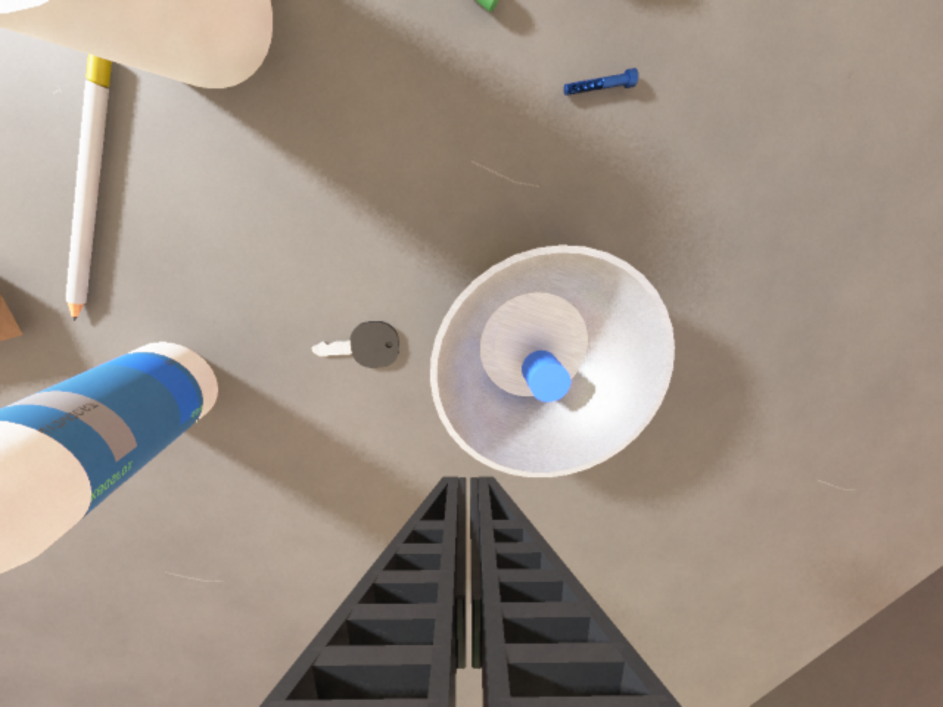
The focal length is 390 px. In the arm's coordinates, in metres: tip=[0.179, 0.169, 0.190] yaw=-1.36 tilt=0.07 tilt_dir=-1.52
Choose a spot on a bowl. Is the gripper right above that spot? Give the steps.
Bowl: at (569, 324)
Spot straight below the gripper: (451, 351)
Offset right in the picture ~ 0.068 m
Offset up in the picture ~ 0.008 m
Picture right, in the arm's axes = (cos(yaw), sin(yaw)) = (cos(-1.36), sin(-1.36)) = (0.209, -0.978)
Picture up, in the arm's axes = (-sin(yaw), cos(yaw)) = (0.978, 0.209)
Move = offset right * picture right + offset up * picture up = 0.068 * (0.209, -0.978) + 0.008 * (0.978, 0.209) = (0.022, -0.065) m
Goal = tip + move = (0.179, 0.169) + (0.022, -0.065) = (0.201, 0.104) m
Distance to move = sqrt(0.022**2 + (-0.065)**2) = 0.069 m
Lined up (within 0.02 m)? 0.069 >= 0.02, so no
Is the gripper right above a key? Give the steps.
Key: at (366, 345)
Spot straight below the gripper: (451, 351)
Offset right in the picture ~ -0.047 m
Offset up in the picture ~ -0.002 m
Picture right, in the arm's axes = (cos(yaw), sin(yaw)) = (cos(-1.36), sin(-1.36)) = (0.209, -0.978)
Picture up, in the arm's axes = (-sin(yaw), cos(yaw)) = (0.978, 0.209)
Move = offset right * picture right + offset up * picture up = -0.047 * (0.209, -0.978) + (-0.002) * (0.978, 0.209) = (-0.012, 0.046) m
Goal = tip + move = (0.179, 0.169) + (-0.012, 0.046) = (0.167, 0.215) m
Distance to move = sqrt((-0.012)**2 + 0.046**2) = 0.048 m
Lined up (within 0.02 m)? 0.048 >= 0.02, so no
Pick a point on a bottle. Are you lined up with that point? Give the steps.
Bottle: at (92, 441)
Spot straight below the gripper: (451, 351)
Offset right in the picture ~ -0.135 m
Offset up in the picture ~ -0.012 m
Picture right, in the arm's axes = (cos(yaw), sin(yaw)) = (cos(-1.36), sin(-1.36)) = (0.209, -0.978)
Picture up, in the arm's axes = (-sin(yaw), cos(yaw)) = (0.978, 0.209)
Move = offset right * picture right + offset up * picture up = -0.135 * (0.209, -0.978) + (-0.012) * (0.978, 0.209) = (-0.040, 0.130) m
Goal = tip + move = (0.179, 0.169) + (-0.040, 0.130) = (0.139, 0.299) m
Distance to move = sqrt((-0.040)**2 + 0.130**2) = 0.136 m
Lined up (within 0.02 m)? 0.136 >= 0.02, so no
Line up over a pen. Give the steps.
Pen: at (87, 180)
Spot straight below the gripper: (451, 351)
Offset right in the picture ~ -0.164 m
Offset up in the picture ~ 0.082 m
Picture right, in the arm's axes = (cos(yaw), sin(yaw)) = (cos(-1.36), sin(-1.36)) = (0.209, -0.978)
Picture up, in the arm's axes = (-sin(yaw), cos(yaw)) = (0.978, 0.209)
Move = offset right * picture right + offset up * picture up = -0.164 * (0.209, -0.978) + 0.082 * (0.978, 0.209) = (0.046, 0.178) m
Goal = tip + move = (0.179, 0.169) + (0.046, 0.178) = (0.225, 0.347) m
Distance to move = sqrt(0.046**2 + 0.178**2) = 0.184 m
Already lined up (within 0.02 m)? 0.184 >= 0.02, so no
